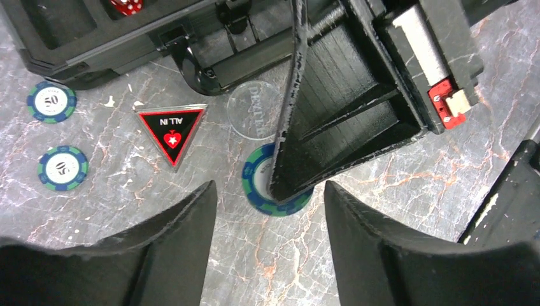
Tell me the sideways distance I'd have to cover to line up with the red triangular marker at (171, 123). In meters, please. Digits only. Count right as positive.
-0.092
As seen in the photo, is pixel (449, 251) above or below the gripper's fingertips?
Below.
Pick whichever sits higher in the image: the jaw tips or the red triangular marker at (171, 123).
The red triangular marker at (171, 123).
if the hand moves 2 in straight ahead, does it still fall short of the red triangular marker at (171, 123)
Yep.
